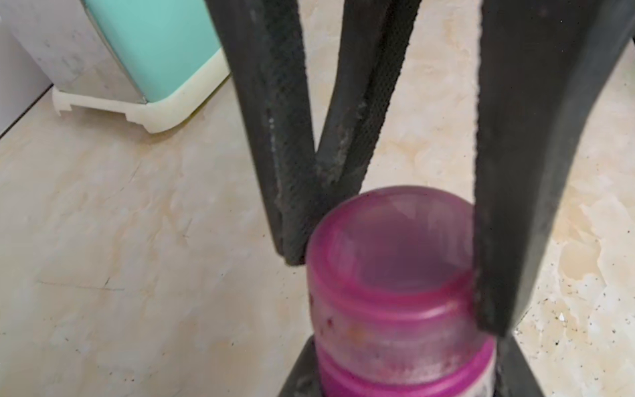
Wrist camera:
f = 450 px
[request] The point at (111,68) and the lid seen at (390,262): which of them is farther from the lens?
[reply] The point at (111,68).
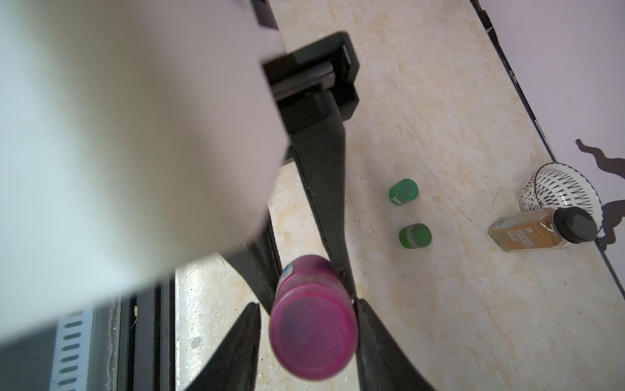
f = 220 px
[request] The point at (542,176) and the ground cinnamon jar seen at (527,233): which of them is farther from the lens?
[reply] The point at (542,176).
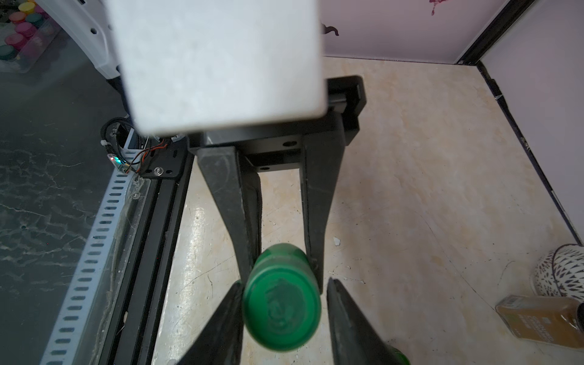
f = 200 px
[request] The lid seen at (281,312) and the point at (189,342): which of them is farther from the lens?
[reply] The point at (189,342).
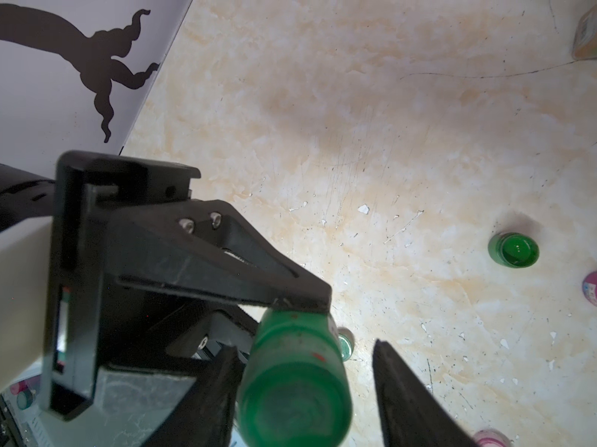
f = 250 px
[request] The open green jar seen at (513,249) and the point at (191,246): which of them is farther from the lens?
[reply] The open green jar seen at (513,249).
